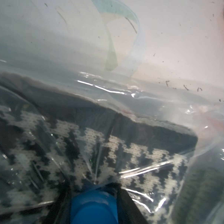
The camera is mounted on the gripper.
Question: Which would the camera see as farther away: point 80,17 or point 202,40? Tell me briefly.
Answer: Point 202,40 lies farther out.

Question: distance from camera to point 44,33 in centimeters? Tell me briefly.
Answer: Approximately 9.8 cm.

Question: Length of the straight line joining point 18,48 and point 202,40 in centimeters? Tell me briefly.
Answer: Looks like 20.9 cm.

